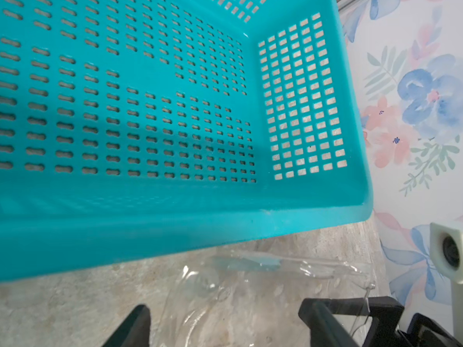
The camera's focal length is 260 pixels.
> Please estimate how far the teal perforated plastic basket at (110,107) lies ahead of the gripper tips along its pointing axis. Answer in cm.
Roughly 13.3 centimeters.
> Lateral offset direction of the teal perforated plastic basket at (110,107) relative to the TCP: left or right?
Left.
